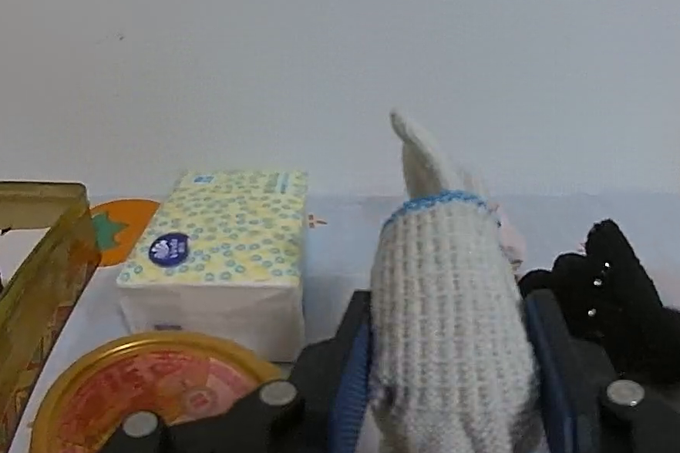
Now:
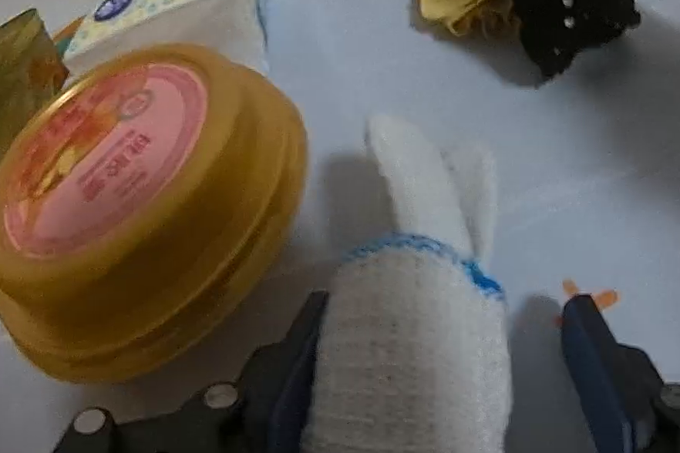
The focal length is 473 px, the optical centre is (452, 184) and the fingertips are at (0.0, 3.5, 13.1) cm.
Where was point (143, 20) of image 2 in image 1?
[200, 286]
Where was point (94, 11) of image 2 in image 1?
[148, 244]
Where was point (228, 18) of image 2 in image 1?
[281, 310]
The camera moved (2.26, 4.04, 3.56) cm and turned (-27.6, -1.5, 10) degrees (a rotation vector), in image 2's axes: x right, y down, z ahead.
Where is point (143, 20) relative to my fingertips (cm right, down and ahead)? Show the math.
In image 1: (200, 286)
Lens distortion: too large to triangulate
Depth by eye ≈ 15.8 cm
Right of the camera ≈ -12.9 cm
Down from the camera ≈ -6.9 cm
From the fingertips = (right, down, depth) - fingertips = (-12.9, -6.9, 15.8) - (0.0, 3.5, 13.1) = (-12.9, -10.4, 2.7) cm
Would closing now pinch that exact spot? no
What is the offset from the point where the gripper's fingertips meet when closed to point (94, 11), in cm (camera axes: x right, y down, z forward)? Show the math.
In image 1: (148, 244)
Lens distortion: too large to triangulate
Depth by eye ≈ 16.6 cm
Right of the camera ≈ -17.0 cm
Down from the camera ≈ -8.3 cm
From the fingertips = (right, down, depth) - fingertips = (-17.0, -8.3, 16.6) - (0.0, 3.5, 13.1) = (-17.0, -11.8, 3.5) cm
Would closing now pinch that exact spot? no
